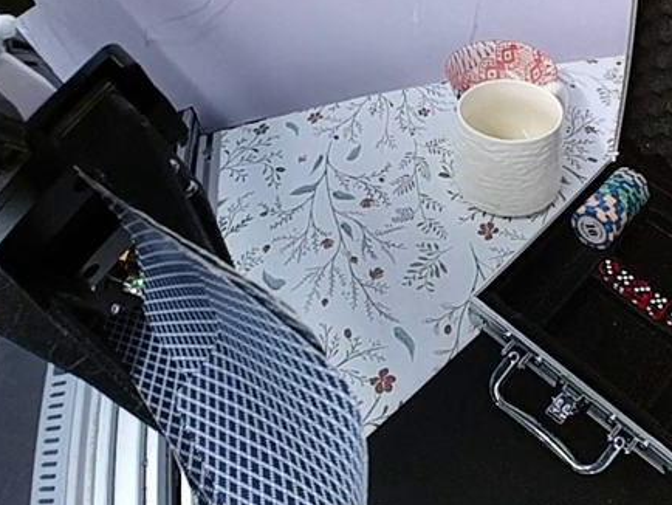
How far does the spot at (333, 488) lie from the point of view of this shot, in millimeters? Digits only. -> 90
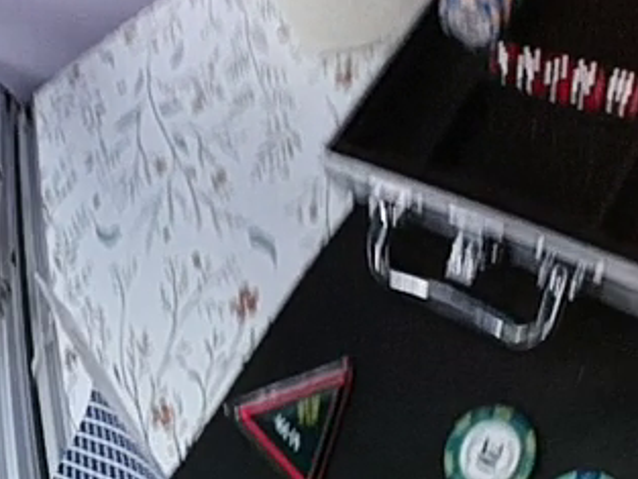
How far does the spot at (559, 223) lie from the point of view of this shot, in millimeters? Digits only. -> 288
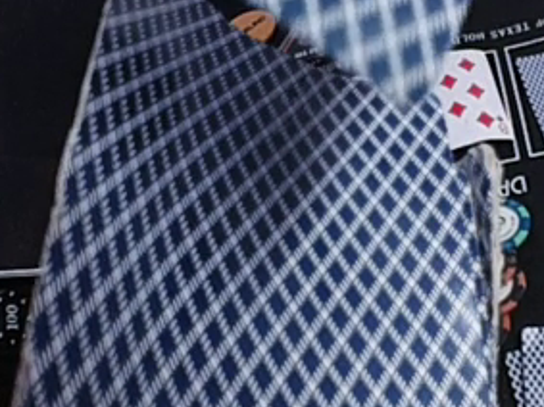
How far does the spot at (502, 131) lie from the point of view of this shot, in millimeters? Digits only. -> 374
